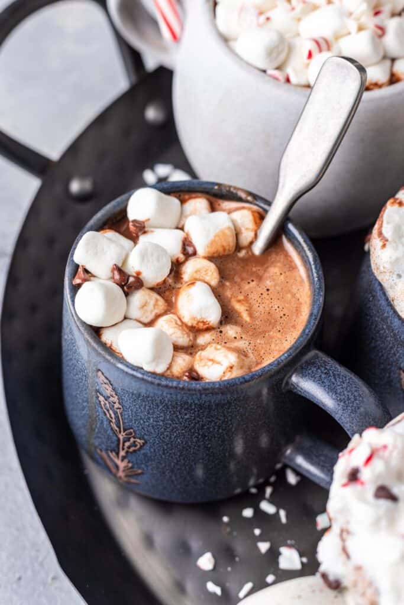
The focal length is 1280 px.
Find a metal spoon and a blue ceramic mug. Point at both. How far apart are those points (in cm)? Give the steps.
Metal spoon: pixel (314, 139), depth ≈ 46.2 cm
Blue ceramic mug: pixel (207, 413), depth ≈ 43.1 cm
Offset across the image ≈ 10.4 cm
Depth offset = 46.2 - 43.1 = 3.1 cm
Straight-line distance = √(offset across the image² + depth offset²) = √(10.4² + 3.1²) = 10.9 cm
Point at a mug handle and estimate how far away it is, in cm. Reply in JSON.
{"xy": [337, 404], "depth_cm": 42.5}
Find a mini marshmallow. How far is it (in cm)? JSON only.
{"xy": [220, 363], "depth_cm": 43.3}
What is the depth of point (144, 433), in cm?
44.5
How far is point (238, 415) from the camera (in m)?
0.436
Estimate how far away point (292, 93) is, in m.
0.474
